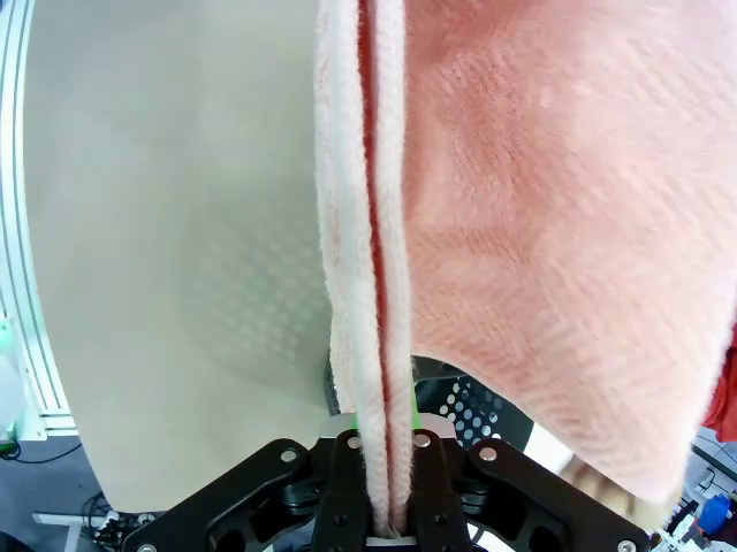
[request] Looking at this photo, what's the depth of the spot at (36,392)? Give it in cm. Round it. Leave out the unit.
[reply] 55
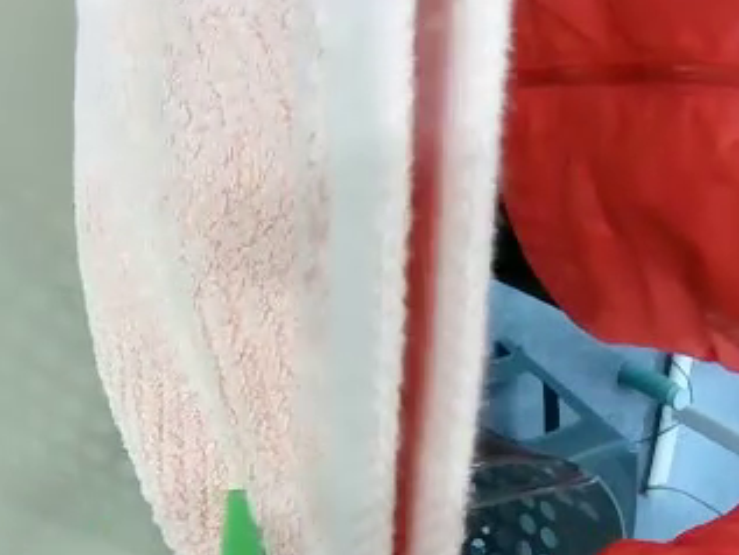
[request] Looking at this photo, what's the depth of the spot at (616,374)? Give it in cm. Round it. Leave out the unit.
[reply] 198
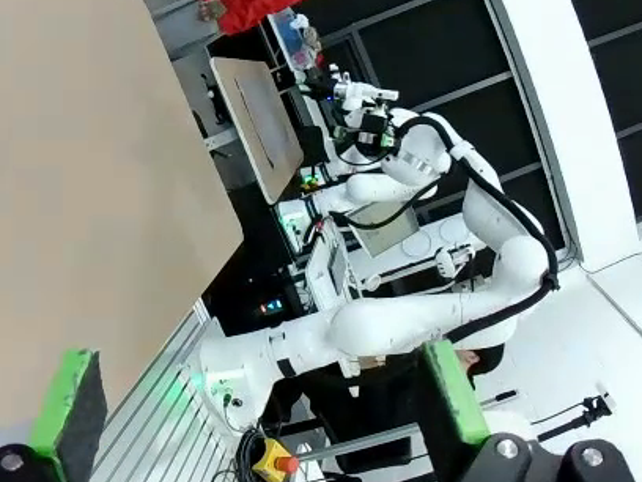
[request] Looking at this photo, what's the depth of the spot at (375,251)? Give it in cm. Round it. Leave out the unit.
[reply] 340
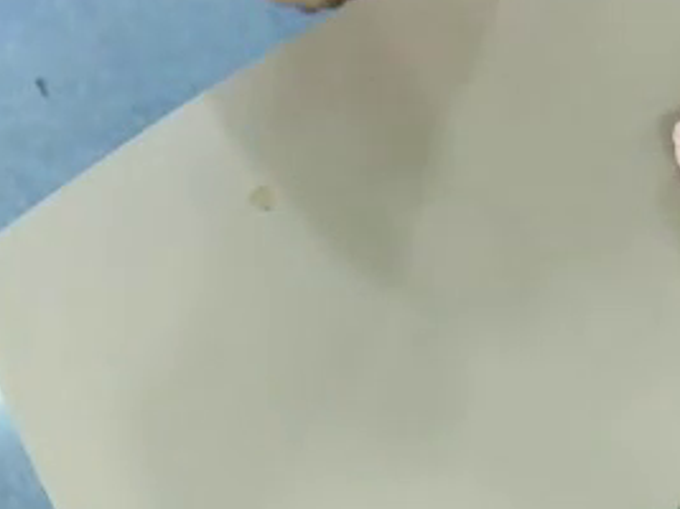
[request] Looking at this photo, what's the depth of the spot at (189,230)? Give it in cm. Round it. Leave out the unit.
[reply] 69
